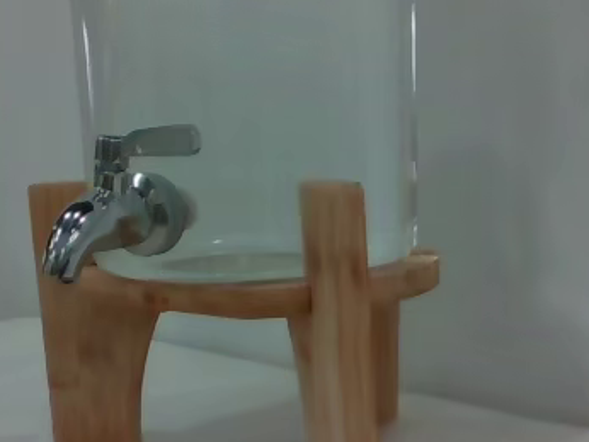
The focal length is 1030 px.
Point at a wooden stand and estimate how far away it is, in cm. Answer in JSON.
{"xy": [341, 313], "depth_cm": 40.2}
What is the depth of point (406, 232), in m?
0.466
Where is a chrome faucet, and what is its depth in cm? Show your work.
Pixel: (133, 211)
Edges: (94, 187), (182, 231)
Size in pixels = √((182 − 94)² + (231 − 187)²) = 98 px
Actual size ≈ 4.2 cm
Distance = focal length × actual size / size in pixels = 1030 × 4.2 / 98 = 44.1 cm
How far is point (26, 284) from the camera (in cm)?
92.7
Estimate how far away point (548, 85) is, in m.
0.550
